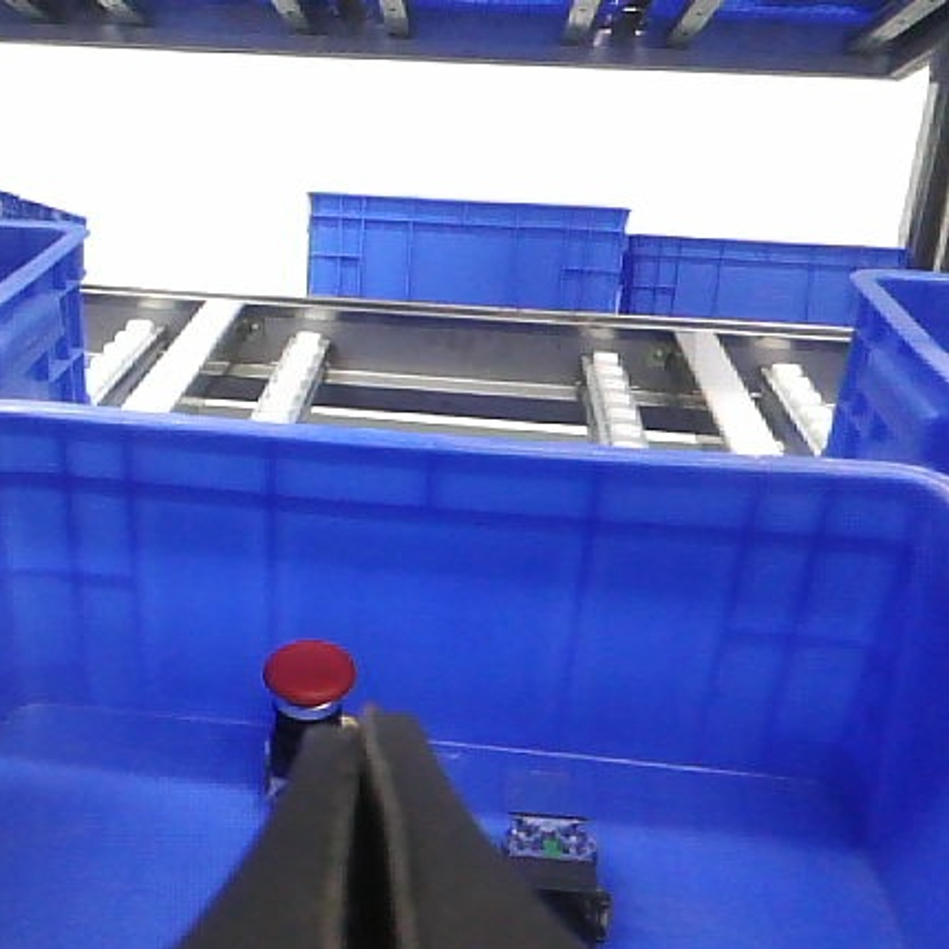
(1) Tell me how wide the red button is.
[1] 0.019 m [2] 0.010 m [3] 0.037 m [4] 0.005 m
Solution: [3] 0.037 m
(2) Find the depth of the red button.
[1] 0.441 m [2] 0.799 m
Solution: [1] 0.441 m
